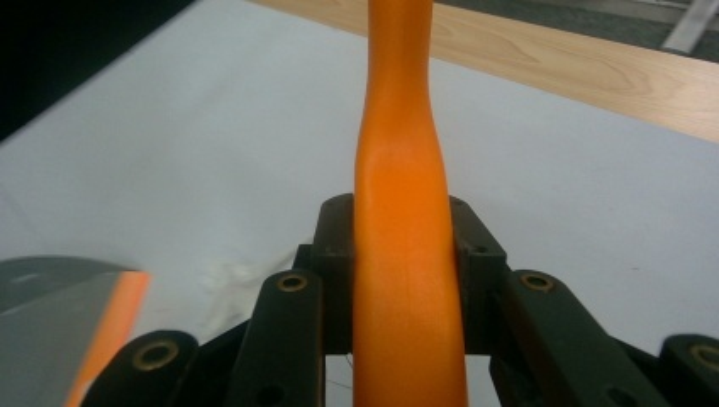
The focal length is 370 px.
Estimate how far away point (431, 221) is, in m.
0.087
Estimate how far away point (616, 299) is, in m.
0.179
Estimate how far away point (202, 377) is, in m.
0.062
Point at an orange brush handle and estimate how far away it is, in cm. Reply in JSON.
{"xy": [407, 343], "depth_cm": 7.2}
